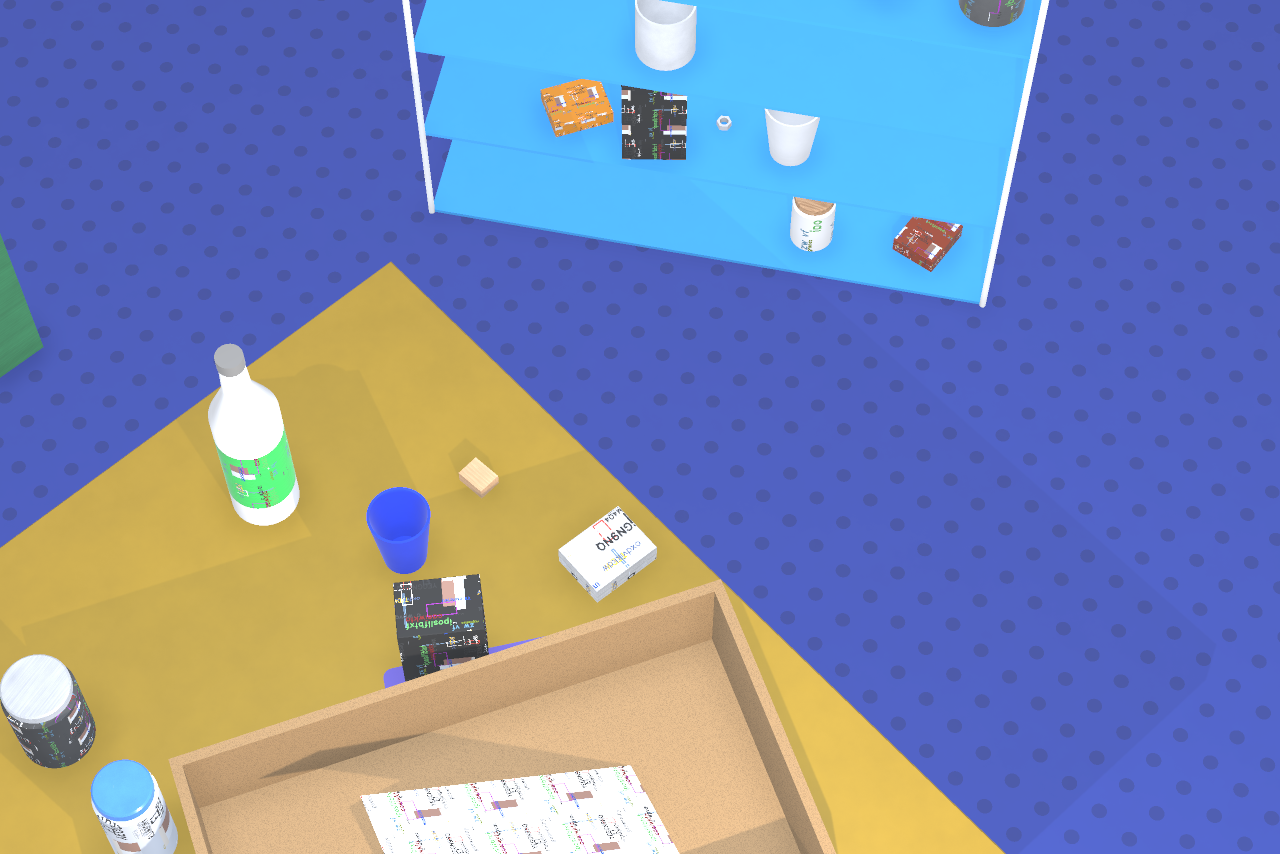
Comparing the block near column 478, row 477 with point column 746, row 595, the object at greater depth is point column 746, row 595.
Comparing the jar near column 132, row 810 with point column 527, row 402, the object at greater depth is point column 527, row 402.
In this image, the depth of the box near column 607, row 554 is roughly 9.4 ft.
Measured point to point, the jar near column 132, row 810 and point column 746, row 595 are 4.3 ft apart.
